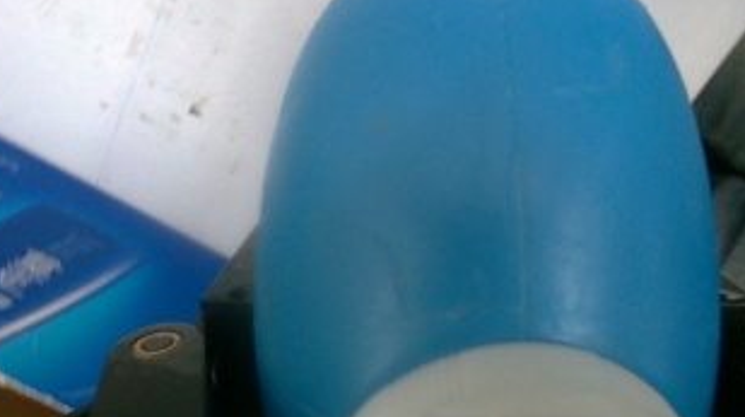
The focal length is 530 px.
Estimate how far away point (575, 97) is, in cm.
6.9
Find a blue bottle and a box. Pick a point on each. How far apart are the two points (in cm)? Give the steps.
Blue bottle: at (488, 254), depth ≈ 6.5 cm
Box: at (34, 271), depth ≈ 25.2 cm
Difference across the image ≈ 18.9 cm
Depth difference = 25.2 - 6.5 = 18.7 cm
Straight-line distance = √(difference across the image² + depth difference²) = √(18.9² + 18.7²) = 26.6 cm
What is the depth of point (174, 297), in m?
0.292
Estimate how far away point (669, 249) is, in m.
0.068
